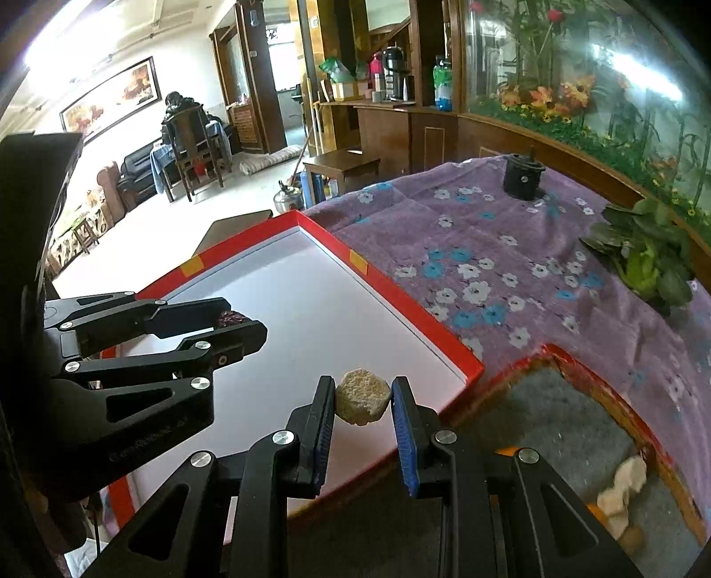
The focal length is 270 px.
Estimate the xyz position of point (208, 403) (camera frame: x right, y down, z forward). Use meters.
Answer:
(-0.052, 0.030, 0.081)

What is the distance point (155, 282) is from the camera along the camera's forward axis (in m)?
0.238

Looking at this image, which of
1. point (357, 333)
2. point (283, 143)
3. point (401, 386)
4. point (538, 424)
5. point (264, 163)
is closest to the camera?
point (401, 386)

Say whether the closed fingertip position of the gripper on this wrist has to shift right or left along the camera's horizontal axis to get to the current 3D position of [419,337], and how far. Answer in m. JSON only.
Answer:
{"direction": "right", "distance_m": 0.044}

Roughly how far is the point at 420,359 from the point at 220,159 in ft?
11.850

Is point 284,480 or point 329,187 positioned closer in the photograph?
point 284,480

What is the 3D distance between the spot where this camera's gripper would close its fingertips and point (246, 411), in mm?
92

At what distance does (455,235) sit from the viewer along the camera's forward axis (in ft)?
0.934

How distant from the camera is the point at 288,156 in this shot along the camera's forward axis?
274.2 cm

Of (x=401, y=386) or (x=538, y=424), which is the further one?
(x=538, y=424)

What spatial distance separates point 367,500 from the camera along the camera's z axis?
0.423 feet

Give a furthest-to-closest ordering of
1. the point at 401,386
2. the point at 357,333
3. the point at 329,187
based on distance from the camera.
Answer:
the point at 329,187
the point at 357,333
the point at 401,386

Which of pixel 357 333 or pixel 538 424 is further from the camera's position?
pixel 357 333

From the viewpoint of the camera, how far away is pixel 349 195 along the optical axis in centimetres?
34.0

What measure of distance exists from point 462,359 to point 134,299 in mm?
210

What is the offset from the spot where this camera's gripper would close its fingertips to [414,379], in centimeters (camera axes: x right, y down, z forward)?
(3.6, 0.6, 5.0)

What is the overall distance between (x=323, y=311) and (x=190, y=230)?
2.281 meters

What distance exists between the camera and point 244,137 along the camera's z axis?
3.155m

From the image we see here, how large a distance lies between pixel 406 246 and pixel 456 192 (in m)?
0.163

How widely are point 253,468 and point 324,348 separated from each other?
138mm

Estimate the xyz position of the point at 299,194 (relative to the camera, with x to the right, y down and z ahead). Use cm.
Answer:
(-42.4, -86.6, 179.0)

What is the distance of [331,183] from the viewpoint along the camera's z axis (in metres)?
1.604

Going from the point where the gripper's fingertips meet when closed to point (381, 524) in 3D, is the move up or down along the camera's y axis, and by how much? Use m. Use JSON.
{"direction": "down", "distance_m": 0.078}

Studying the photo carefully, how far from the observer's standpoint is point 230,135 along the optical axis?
313.4 cm

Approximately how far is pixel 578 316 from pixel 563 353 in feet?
0.203

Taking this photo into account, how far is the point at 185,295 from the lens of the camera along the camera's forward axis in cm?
25.0

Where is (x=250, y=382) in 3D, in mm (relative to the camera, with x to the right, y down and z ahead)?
(-78, 48, 183)
